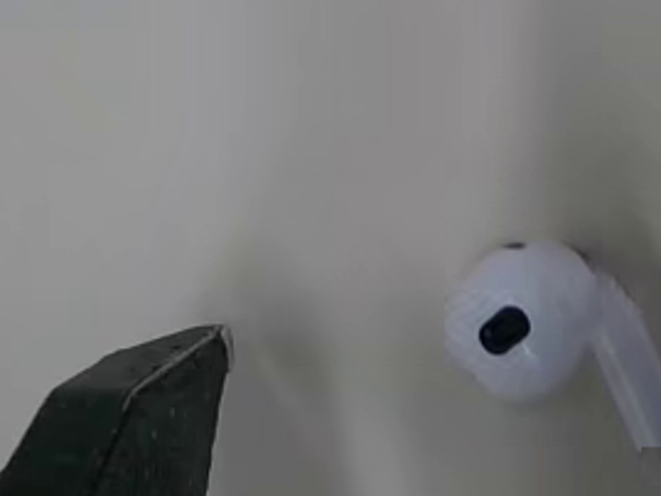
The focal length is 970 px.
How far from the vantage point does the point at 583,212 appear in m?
0.10

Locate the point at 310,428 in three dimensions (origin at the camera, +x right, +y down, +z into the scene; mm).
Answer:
(-2, 21, 110)

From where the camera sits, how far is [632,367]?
96mm

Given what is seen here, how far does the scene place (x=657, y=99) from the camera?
94mm

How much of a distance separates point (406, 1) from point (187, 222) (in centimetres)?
3.4

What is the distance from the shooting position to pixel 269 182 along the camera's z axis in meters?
0.10

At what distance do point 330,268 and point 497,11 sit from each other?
1.29 inches

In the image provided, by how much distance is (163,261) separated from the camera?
0.11m

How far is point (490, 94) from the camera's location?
0.10 metres

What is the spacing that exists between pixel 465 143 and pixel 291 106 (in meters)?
0.02

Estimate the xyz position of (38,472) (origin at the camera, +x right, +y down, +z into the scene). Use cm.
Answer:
(-2.0, 1.6, 7.0)

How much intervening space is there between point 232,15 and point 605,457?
6.3cm

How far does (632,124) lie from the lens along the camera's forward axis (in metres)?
0.10

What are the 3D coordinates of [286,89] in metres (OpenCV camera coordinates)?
(-0.004, -0.017, 0.101)

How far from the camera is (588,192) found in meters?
0.10

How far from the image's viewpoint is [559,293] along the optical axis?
9.5 cm
